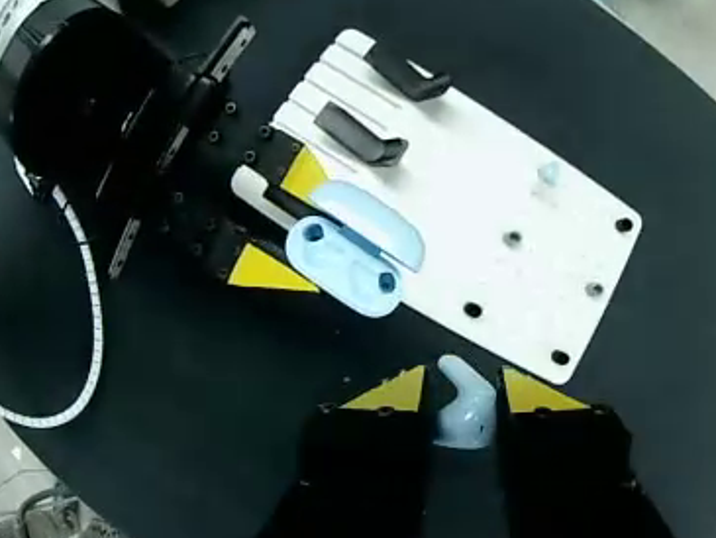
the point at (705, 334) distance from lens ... 289 mm
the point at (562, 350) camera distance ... 288 mm
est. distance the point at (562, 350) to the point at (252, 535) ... 312 mm
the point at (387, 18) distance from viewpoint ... 304 mm
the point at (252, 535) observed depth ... 307 mm
